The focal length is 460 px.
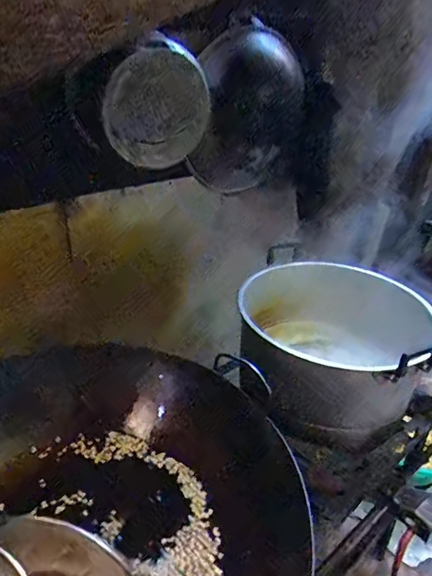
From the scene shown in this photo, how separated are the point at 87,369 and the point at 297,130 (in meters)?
0.80

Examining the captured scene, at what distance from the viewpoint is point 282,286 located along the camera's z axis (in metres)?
1.53

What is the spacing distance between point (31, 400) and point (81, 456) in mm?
184

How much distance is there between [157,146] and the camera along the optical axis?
3.532 ft

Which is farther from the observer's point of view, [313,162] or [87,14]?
[313,162]

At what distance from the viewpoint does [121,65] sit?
3.139ft

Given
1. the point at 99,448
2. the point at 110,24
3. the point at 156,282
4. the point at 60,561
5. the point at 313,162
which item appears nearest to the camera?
the point at 60,561

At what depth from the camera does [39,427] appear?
1.11 m

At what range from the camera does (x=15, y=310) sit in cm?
113.2

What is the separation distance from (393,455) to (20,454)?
98.4cm

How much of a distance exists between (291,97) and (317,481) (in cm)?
98.2

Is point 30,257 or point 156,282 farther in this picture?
point 156,282

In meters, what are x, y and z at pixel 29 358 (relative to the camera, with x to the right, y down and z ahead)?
(-0.460, 0.174, 1.129)

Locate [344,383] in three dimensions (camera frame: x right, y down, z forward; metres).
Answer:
(0.396, 0.294, 1.411)

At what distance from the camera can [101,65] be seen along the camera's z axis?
3.258ft

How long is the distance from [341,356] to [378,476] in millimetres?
453

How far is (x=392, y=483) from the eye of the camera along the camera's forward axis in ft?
4.04

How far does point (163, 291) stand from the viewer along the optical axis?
1453 millimetres

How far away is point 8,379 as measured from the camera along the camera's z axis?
3.648 feet

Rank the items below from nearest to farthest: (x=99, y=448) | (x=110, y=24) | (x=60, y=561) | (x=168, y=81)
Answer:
1. (x=60, y=561)
2. (x=110, y=24)
3. (x=168, y=81)
4. (x=99, y=448)

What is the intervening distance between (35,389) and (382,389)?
982 millimetres

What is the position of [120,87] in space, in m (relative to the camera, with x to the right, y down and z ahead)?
(-0.204, -0.429, 0.981)

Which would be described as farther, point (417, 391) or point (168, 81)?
point (417, 391)
